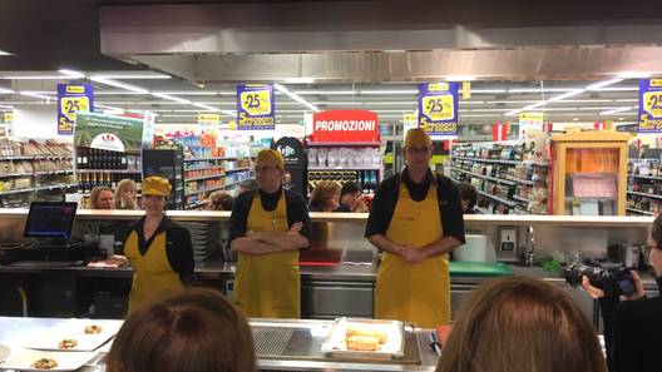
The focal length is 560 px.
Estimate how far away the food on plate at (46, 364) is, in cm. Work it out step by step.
Endpoints: (32, 364), (58, 364)
True span: about 10.2 cm
Apparent span = 58 - 32 = 26 px
Distance = focal length * true span / apparent span = 560 * 10.2 / 26 = 219.7 cm
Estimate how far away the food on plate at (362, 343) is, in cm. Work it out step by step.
Endpoints: (345, 342), (382, 343)
True span: about 14.7 cm
Apparent span = sqrt((382 - 345)^2 + (343 - 342)^2) = 37 px
Distance = focal length * true span / apparent span = 560 * 14.7 / 37 = 222.5 cm
